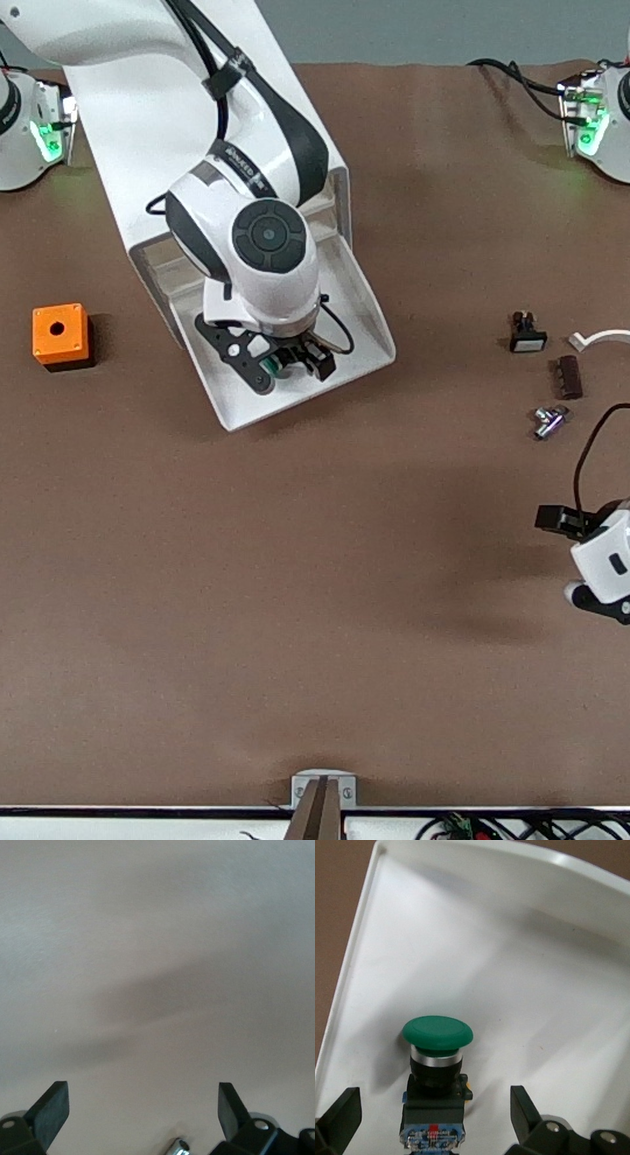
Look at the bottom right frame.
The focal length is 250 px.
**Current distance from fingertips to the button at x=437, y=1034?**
47 mm.

